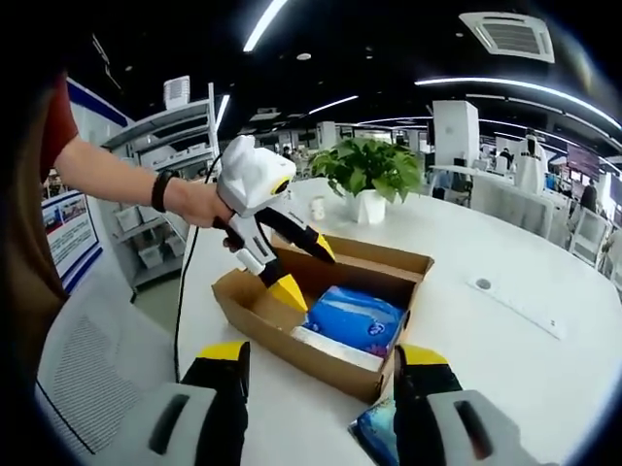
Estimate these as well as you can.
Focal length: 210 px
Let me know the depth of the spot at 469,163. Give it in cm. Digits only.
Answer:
380
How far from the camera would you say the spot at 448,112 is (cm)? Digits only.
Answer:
361
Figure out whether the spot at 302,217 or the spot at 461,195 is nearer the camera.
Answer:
spot at 302,217
